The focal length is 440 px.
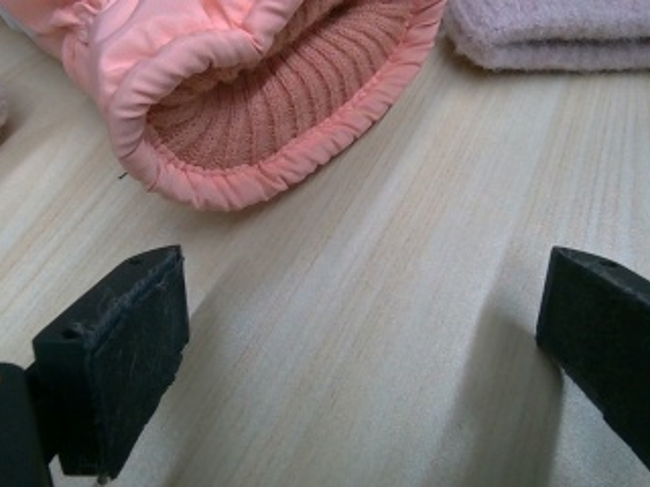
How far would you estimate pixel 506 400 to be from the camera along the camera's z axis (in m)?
0.098

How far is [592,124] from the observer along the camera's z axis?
0.134 meters

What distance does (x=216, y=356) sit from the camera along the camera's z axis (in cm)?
10.2

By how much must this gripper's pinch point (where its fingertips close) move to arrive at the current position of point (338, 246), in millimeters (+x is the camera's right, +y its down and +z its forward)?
(-6, -7, 2)

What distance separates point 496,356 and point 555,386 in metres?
0.014

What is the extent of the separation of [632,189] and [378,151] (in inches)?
2.85

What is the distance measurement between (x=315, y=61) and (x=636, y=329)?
0.286 ft

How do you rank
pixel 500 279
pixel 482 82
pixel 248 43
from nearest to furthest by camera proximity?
pixel 248 43
pixel 500 279
pixel 482 82

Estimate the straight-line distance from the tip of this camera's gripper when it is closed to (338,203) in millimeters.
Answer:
21

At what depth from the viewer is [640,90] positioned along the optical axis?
0.141m

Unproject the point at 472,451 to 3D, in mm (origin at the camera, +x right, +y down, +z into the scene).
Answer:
(31, 44, 93)

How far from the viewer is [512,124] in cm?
13.4

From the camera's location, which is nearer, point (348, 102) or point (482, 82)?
point (348, 102)

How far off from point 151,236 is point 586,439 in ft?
0.371

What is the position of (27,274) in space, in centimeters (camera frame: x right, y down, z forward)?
(-7.5, 0.8, 11.0)

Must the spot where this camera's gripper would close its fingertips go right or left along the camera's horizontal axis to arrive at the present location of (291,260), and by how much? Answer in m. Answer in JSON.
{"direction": "left", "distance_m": 0.018}

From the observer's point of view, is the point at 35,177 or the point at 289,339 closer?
the point at 289,339

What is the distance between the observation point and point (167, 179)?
0.092m

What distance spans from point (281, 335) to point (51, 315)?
0.056 m

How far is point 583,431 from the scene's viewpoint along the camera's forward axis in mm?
95

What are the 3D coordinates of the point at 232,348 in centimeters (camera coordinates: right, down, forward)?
(-2.2, 2.4, 10.3)

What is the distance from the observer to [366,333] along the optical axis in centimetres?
10.5

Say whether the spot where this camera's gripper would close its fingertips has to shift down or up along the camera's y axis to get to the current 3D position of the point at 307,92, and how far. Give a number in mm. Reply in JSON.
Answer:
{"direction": "up", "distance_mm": 46}

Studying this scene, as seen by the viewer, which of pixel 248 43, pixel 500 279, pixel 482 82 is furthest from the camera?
pixel 482 82

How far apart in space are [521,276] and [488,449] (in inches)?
1.67

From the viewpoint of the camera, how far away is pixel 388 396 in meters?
0.098
